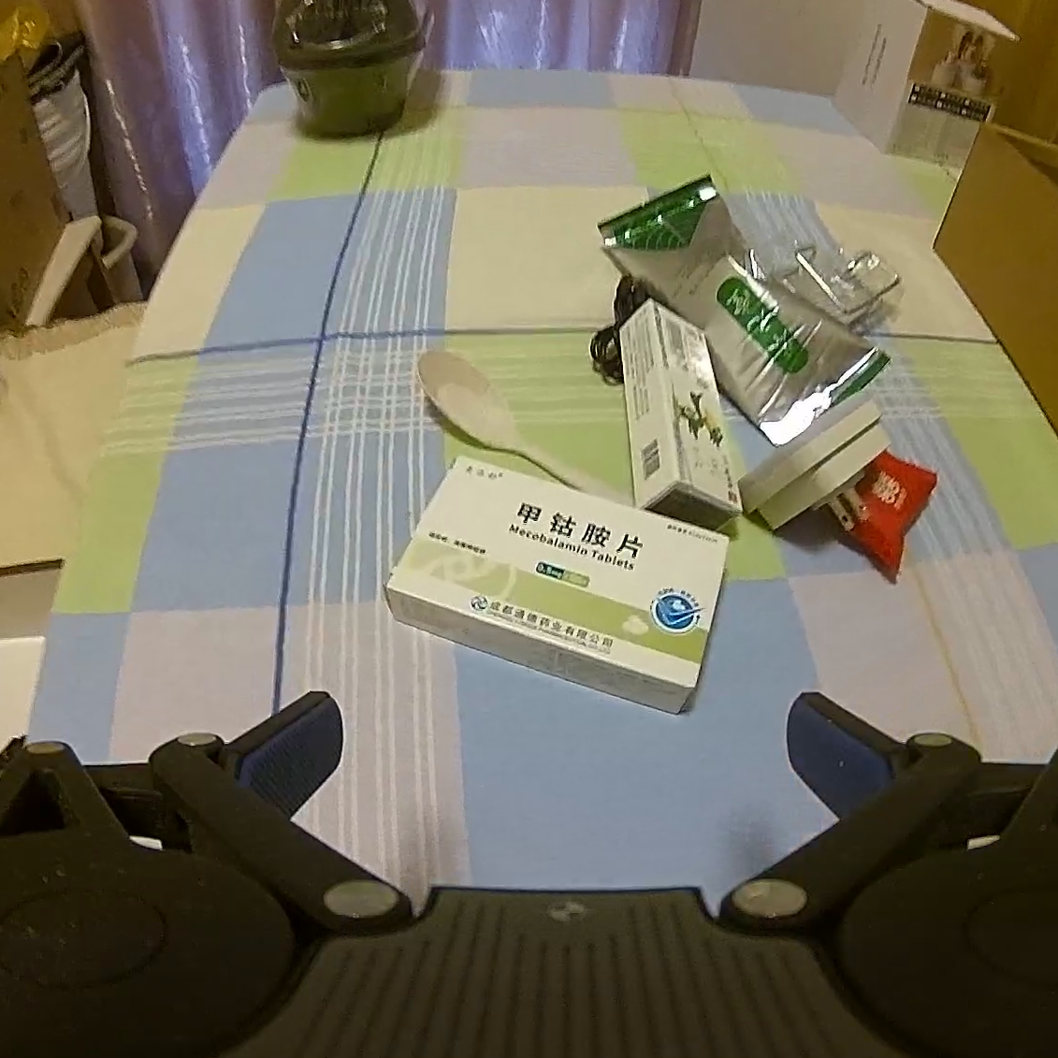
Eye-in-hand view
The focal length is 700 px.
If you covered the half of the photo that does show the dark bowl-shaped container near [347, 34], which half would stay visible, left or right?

Right

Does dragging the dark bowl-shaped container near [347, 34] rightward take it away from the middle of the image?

No

